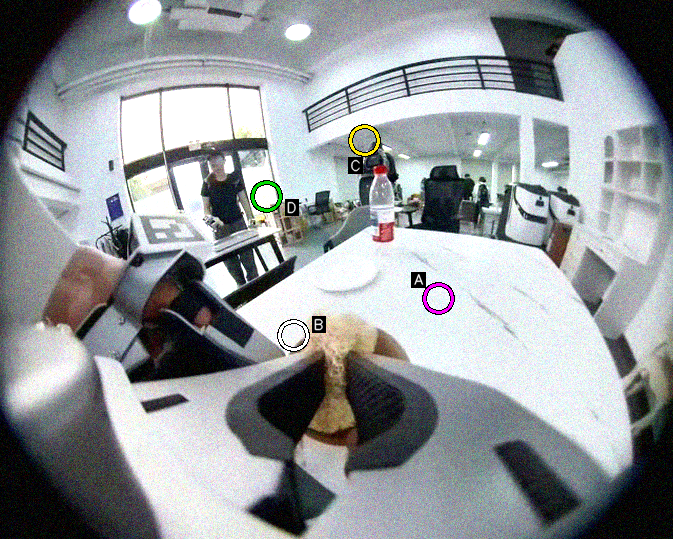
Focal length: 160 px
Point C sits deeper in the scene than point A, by 3.6 metres.
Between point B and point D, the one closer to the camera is point B.
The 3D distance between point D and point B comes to 4.6 metres.
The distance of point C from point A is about 5.4 metres.
